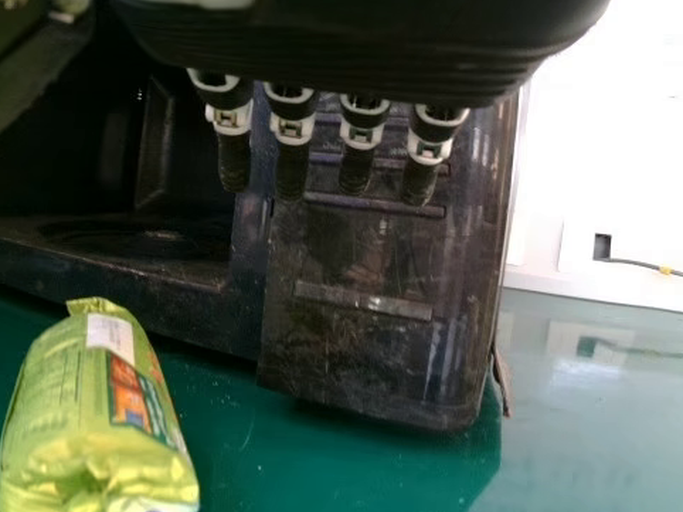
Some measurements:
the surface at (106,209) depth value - 59 cm
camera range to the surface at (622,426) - 26 cm
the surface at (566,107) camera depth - 64 cm
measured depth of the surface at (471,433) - 25 cm
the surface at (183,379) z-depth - 28 cm
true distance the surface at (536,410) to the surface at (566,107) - 49 cm
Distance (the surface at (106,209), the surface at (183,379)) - 38 cm
